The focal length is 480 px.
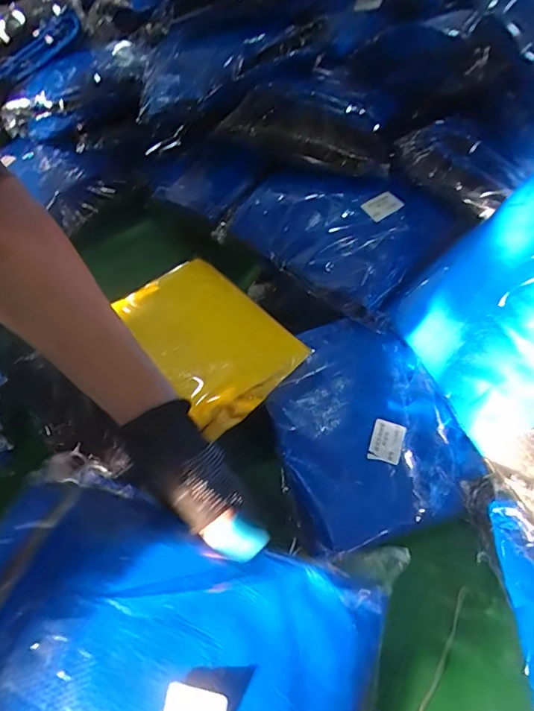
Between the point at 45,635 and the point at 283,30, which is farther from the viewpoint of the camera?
the point at 283,30

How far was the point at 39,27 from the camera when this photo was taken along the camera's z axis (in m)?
0.750

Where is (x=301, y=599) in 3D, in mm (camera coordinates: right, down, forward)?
(21, 146, 288)

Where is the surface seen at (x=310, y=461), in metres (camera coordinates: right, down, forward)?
(0.043, 0.106, 0.480)

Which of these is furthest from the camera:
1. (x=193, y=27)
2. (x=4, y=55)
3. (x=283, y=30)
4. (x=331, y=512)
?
(x=4, y=55)

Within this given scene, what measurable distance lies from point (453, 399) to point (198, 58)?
493mm

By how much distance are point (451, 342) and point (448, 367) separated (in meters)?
0.024

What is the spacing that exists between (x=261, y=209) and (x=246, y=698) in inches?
19.25

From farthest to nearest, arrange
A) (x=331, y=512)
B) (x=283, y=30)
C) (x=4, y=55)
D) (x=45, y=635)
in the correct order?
(x=4, y=55) > (x=283, y=30) > (x=331, y=512) > (x=45, y=635)

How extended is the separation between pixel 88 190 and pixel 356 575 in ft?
2.286

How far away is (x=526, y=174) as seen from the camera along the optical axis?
0.474m

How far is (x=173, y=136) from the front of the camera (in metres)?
0.702

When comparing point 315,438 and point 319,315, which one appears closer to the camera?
point 315,438

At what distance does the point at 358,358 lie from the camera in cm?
50.6

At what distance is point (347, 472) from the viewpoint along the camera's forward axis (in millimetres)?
471

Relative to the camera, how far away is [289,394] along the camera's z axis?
0.499m

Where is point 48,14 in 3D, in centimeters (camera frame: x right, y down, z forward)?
(-33.8, -52.6, 74.3)

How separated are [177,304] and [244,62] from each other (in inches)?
11.55

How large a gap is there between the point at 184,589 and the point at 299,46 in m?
0.549

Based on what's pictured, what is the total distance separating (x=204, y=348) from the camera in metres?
0.494

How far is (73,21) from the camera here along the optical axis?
2.478 feet

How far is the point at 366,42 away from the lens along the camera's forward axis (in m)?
0.667

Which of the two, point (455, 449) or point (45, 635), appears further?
point (455, 449)
